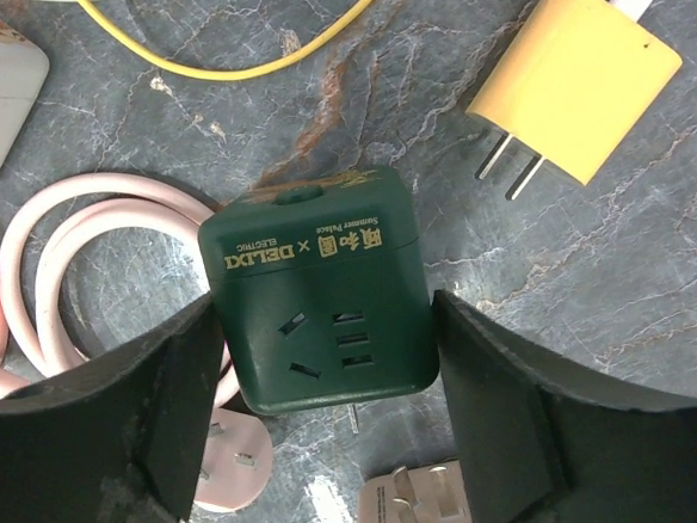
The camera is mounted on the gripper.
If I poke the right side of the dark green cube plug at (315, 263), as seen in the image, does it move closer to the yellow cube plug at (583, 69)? no
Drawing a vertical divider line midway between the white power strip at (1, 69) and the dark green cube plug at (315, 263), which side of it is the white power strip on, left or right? left
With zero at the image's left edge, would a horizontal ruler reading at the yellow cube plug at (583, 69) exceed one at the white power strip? yes
